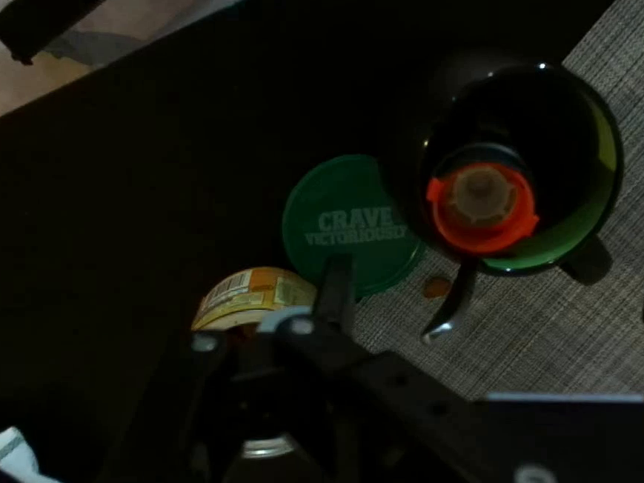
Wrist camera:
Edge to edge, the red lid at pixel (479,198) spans 4.0 centimeters.
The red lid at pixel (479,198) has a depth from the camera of 21.5 centimeters.
